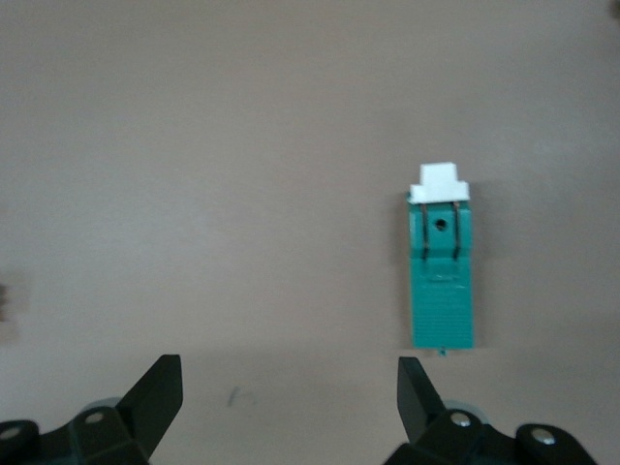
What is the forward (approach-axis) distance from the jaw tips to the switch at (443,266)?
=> 11.7 cm forward.
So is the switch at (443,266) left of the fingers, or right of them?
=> I'm going with right.
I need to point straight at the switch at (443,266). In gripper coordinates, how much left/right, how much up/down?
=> Shift 10.7 cm right and 3.0 cm up.
